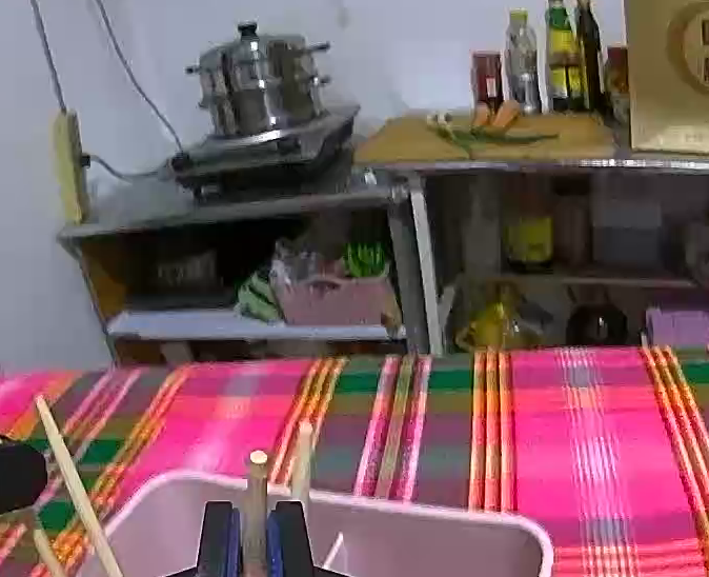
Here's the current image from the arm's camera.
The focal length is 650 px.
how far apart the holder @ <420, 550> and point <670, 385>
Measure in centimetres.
~33.8 centimeters
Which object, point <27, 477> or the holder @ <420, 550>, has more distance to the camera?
the holder @ <420, 550>
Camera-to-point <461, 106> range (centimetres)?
~142.5 centimeters
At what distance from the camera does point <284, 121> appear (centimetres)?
~123.4 centimeters
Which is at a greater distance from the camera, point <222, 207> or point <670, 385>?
point <222, 207>
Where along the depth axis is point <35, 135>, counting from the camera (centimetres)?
~117.9 centimeters
